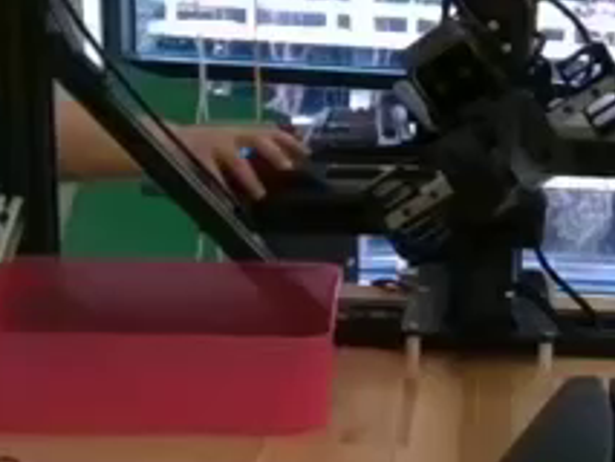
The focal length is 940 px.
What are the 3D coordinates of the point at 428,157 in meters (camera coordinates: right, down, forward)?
(0.081, -0.049, 0.623)

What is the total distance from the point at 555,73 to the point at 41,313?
44.4 centimetres

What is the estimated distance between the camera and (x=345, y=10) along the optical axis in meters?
3.518

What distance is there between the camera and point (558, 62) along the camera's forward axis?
0.587 m

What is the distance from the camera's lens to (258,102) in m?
3.613

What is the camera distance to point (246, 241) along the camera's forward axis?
0.798m

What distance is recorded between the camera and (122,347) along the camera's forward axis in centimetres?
60.7

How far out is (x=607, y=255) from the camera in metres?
3.230

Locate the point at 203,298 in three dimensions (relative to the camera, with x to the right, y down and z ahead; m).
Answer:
(-0.077, 0.054, 0.780)

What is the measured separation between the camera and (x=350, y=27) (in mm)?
3523

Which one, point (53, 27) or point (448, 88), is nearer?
point (448, 88)

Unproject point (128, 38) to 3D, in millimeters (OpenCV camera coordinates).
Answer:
(-628, -705, 3710)

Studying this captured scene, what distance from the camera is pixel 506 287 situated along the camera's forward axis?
76.2cm

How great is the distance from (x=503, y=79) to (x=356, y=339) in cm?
27.9

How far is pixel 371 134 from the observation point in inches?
49.61

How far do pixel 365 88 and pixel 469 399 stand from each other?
2.960m

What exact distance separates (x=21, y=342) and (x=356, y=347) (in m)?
0.266

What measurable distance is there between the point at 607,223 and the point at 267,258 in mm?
2654

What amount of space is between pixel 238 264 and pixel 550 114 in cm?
29.4
